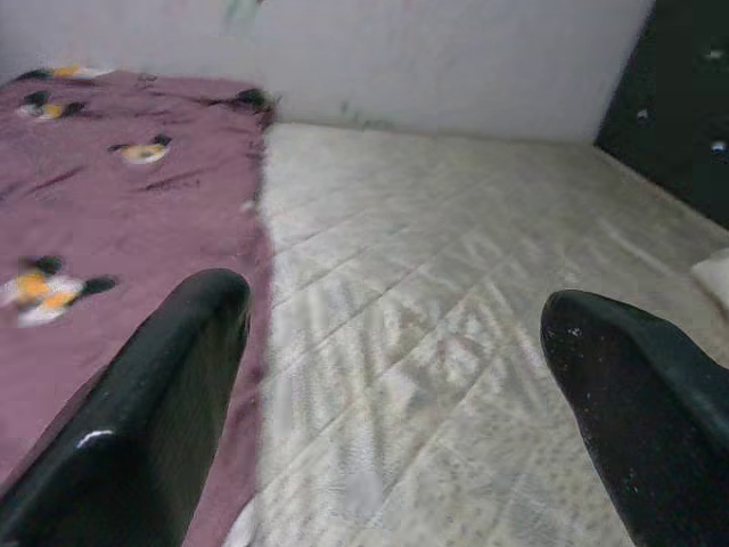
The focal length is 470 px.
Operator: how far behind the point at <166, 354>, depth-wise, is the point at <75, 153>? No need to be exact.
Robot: 0.78 m.
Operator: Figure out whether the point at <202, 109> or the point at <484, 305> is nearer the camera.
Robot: The point at <484, 305>.
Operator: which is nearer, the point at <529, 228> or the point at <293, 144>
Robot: The point at <529, 228>.
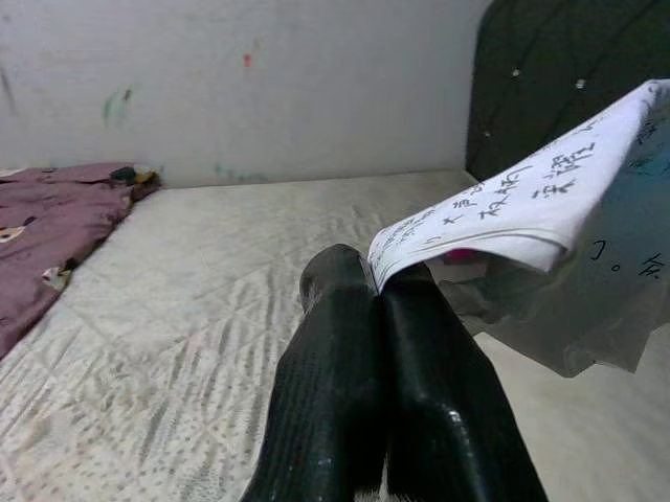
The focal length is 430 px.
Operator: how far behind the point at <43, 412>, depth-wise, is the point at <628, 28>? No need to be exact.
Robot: 0.10 m.
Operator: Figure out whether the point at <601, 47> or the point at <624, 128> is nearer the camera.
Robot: The point at <624, 128>.
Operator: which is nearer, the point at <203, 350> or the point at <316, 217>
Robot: The point at <203, 350>.
